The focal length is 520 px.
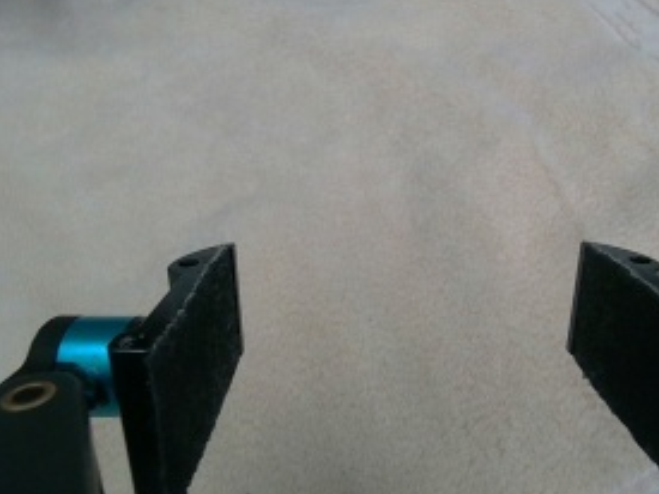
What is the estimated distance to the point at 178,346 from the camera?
0.251 ft

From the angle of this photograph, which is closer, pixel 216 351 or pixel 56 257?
pixel 216 351

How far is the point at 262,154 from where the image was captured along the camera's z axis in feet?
0.725

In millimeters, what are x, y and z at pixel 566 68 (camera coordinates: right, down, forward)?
(112, -84, 243)

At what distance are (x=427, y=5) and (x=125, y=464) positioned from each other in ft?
0.843

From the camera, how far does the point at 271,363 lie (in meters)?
0.166

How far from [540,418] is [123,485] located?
121 mm

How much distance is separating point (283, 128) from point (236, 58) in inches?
2.28

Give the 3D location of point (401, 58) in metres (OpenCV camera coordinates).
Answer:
(0.035, -0.091, 0.254)

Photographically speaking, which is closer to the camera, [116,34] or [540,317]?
[540,317]

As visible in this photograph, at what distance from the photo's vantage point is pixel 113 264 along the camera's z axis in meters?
0.192

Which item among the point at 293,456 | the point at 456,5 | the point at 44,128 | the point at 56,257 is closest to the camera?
the point at 293,456

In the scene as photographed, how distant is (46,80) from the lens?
258 mm

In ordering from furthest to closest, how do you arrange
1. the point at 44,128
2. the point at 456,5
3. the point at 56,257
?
the point at 456,5, the point at 44,128, the point at 56,257

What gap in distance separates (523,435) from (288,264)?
3.75 inches

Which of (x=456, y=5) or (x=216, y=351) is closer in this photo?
(x=216, y=351)

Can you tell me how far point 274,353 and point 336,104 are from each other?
0.122 metres

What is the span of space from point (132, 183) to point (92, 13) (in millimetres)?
137

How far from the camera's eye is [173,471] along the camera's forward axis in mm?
71

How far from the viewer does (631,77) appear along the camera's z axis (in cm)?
23.7

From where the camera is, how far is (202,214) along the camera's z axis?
204 millimetres

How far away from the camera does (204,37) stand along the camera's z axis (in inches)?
10.77

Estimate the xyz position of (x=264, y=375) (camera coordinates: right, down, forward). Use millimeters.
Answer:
(-20, 41, 164)
